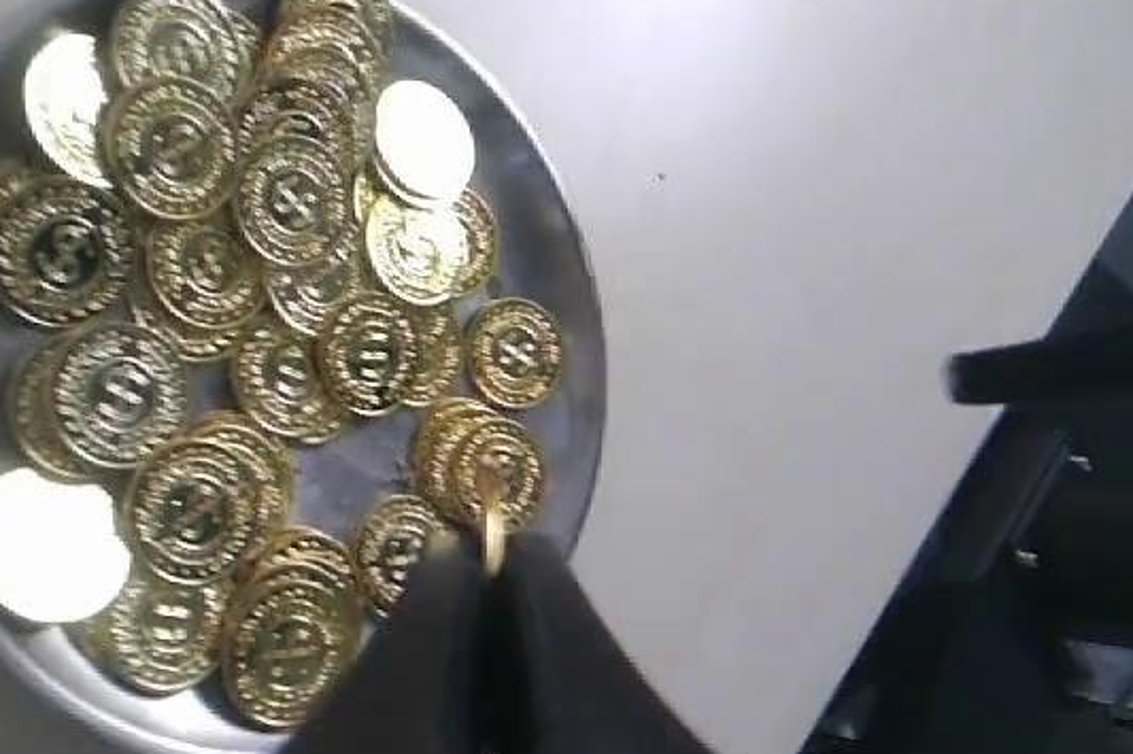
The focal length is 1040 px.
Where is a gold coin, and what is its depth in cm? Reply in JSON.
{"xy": [515, 334], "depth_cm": 32.3}
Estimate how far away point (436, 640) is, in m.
0.09
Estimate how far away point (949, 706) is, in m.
0.43
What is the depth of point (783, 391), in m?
0.41
